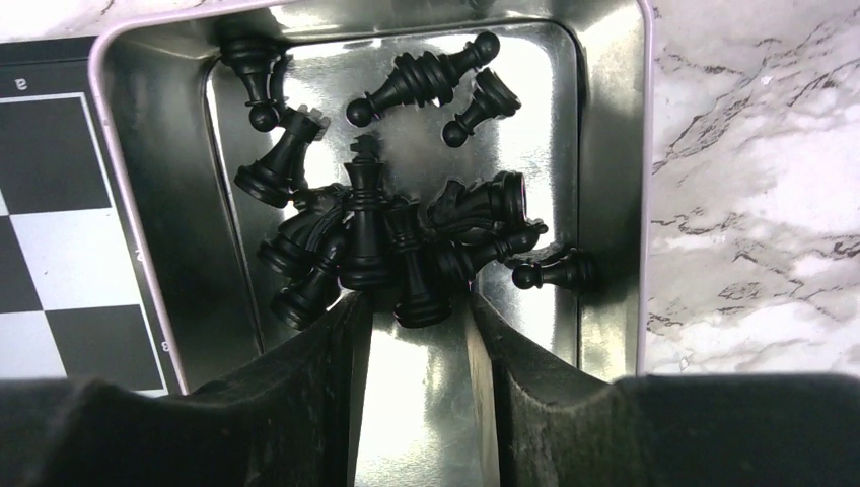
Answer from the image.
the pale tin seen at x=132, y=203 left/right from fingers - 61 mm to the left.
